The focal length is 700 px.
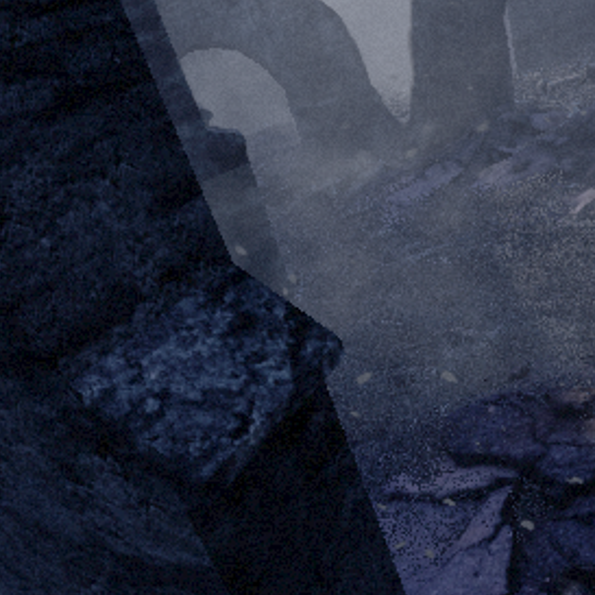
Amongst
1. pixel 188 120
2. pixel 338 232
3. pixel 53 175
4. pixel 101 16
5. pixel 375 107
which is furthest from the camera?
pixel 375 107

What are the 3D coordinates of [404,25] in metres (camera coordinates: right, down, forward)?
(5.36, -12.96, 37.44)

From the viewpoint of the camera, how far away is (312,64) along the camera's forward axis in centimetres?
1302

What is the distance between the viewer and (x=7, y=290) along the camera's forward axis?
138cm

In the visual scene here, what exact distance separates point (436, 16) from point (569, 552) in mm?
10450

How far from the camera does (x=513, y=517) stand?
137 inches

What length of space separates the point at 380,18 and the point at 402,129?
1012 inches

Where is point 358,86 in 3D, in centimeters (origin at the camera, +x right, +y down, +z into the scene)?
(110, -357, 1319)

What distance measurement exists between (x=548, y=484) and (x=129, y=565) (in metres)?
2.60

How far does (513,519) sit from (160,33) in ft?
15.4

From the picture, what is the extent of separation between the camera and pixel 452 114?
1240 cm

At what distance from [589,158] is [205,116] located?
5.20 m

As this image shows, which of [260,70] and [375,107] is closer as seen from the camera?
[375,107]

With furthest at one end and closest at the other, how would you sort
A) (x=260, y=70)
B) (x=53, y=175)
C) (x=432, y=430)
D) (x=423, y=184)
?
(x=260, y=70) → (x=423, y=184) → (x=432, y=430) → (x=53, y=175)

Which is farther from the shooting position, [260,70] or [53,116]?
[260,70]

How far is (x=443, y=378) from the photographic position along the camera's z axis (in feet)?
18.2

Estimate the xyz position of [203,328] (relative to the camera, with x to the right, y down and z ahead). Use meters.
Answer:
(-0.22, 0.08, 1.68)

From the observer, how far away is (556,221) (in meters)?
7.52

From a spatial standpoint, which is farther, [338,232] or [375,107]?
[375,107]

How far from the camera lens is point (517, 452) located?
3.85 meters

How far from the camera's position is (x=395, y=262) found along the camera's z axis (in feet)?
27.3

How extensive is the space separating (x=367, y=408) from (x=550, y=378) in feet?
4.31

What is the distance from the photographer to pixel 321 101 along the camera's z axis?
1321 centimetres
